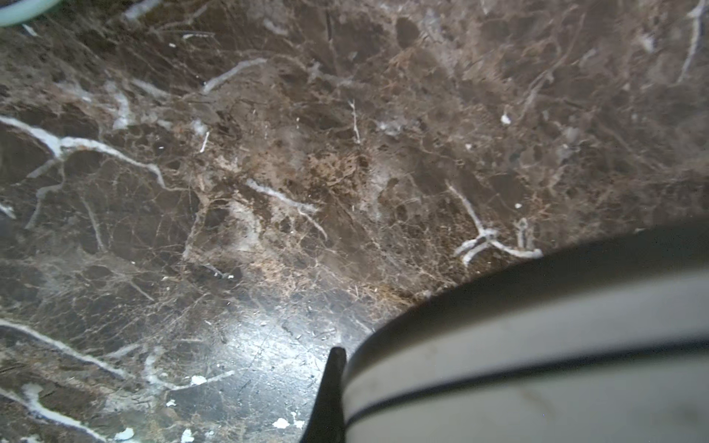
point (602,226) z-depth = 187 mm
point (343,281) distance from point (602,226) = 199 mm
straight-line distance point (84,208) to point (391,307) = 202 mm
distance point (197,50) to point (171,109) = 36 mm
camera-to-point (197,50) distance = 147 mm
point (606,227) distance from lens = 188 mm
